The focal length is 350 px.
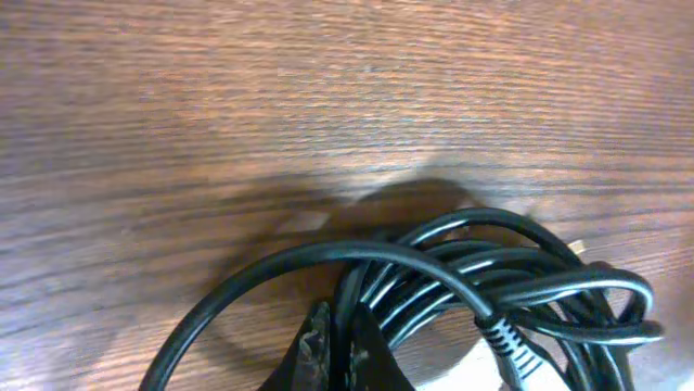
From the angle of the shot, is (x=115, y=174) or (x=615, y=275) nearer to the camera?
(x=115, y=174)

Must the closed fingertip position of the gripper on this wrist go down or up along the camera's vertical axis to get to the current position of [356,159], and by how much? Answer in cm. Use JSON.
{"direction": "up", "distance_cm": 4.5}

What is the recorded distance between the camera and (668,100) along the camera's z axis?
163mm

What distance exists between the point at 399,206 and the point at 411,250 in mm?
24

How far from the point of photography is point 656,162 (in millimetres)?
168

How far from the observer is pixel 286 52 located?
0.098 meters

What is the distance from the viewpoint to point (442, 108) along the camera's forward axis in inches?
4.70

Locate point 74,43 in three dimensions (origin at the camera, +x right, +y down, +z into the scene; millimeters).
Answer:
(-63, -35, 81)

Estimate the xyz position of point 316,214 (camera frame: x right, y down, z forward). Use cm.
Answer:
(-1.0, 0.6, 11.0)

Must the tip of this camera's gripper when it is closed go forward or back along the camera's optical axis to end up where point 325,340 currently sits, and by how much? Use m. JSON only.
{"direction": "back", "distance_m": 0.022}

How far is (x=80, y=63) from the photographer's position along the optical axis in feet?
0.268

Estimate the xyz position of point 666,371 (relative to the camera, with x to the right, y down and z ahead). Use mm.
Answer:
(188, 104, 207)

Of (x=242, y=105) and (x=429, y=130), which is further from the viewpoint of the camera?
(x=429, y=130)

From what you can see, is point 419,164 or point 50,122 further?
point 419,164

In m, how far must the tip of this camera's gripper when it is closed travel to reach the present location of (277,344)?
0.031

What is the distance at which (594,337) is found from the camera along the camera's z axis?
0.110m

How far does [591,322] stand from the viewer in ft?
0.391

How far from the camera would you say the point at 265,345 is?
11.1cm

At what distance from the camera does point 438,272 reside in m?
0.098

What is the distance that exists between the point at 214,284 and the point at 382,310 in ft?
0.169

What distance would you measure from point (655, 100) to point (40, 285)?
239mm

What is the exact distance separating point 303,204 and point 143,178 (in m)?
0.043

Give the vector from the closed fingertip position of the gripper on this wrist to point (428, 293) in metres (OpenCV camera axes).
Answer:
(0.027, -0.003, 0.017)

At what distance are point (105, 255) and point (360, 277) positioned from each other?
0.068 meters
